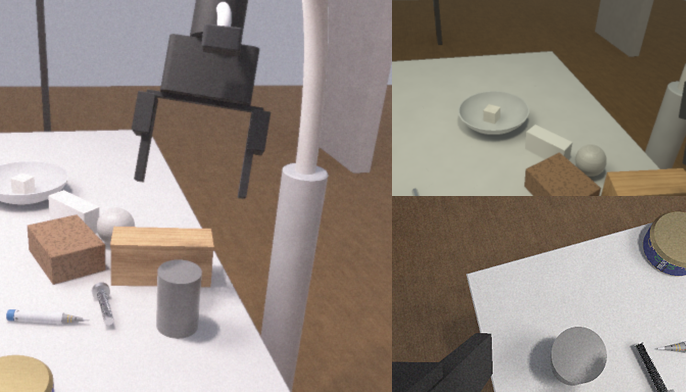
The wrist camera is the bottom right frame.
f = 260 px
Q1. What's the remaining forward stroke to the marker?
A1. 0.167 meters

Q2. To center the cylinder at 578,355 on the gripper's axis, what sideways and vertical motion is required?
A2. left 0.003 meters, down 0.037 meters

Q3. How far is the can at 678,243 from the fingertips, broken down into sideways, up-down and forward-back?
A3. right 0.127 meters, up 0.069 meters, forward 0.206 meters

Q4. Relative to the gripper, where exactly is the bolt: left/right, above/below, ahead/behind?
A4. right 0.085 meters, down 0.082 meters, forward 0.144 meters

